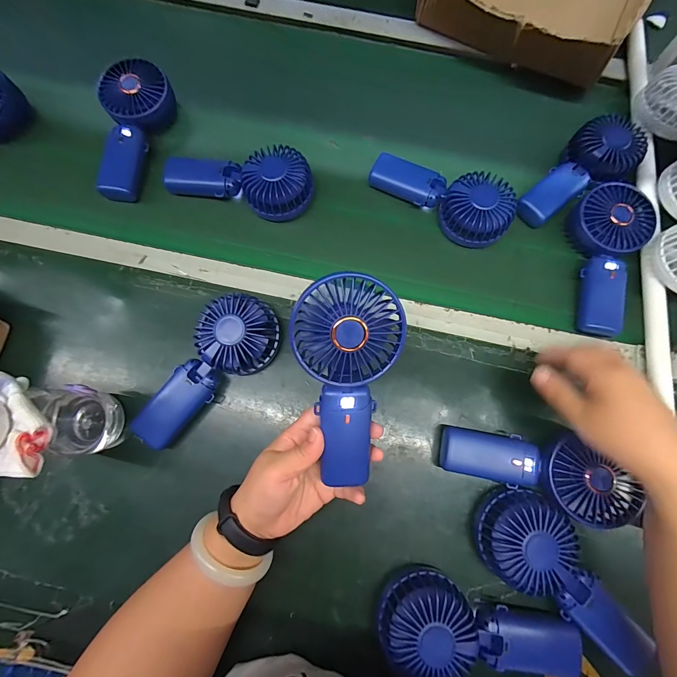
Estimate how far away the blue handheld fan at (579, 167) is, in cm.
43.2
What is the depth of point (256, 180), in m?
0.404
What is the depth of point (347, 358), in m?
0.257
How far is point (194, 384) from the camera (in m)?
0.330
